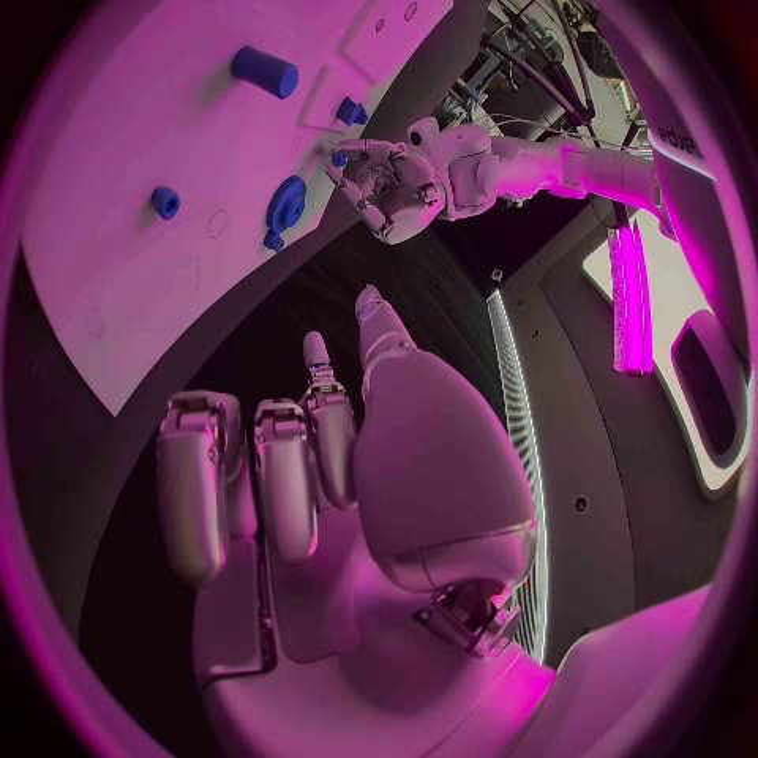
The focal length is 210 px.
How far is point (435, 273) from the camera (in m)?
1.654
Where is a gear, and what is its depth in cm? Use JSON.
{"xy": [285, 210], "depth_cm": 21.0}
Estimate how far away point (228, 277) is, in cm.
20.4
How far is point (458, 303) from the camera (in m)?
1.835
